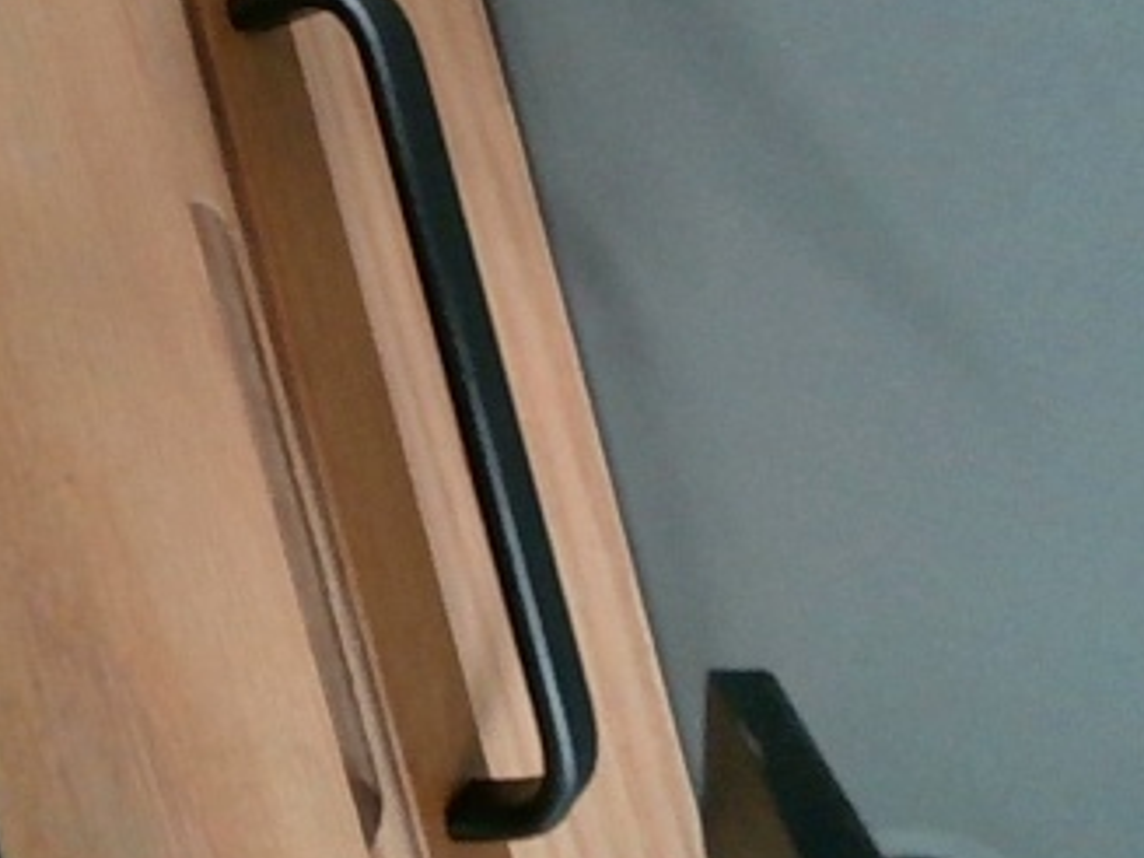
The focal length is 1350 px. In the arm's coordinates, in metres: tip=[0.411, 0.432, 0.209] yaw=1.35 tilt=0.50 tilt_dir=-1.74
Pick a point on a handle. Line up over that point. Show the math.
Handle: at (495, 810)
Spot straight below the gripper: (291, 696)
Error right in the picture ≈ -0.010 m (measured parallel to the ground, though from here the point appears right of the landing spot)
Error up in the picture ≈ -0.064 m
Picture right, in the arm's axes = (cos(yaw), sin(yaw)) = (cos(1.35), sin(1.35)) = (0.219, 0.976)
Picture up, in the arm's axes = (-sin(yaw), cos(yaw)) = (-0.976, 0.219)
Move = error right · picture right + error up · picture up = -0.010 · (0.219, 0.976) + (-0.064) · (-0.976, 0.219) = (0.060, -0.024) m
Goal = tip + move = (0.411, 0.432) + (0.060, -0.024) = (0.471, 0.408) m
Distance to move = √(0.060² + (-0.024)²) = 0.065 m
Lined up already (within 0.02 m)? 0.065 ≥ 0.02, so no
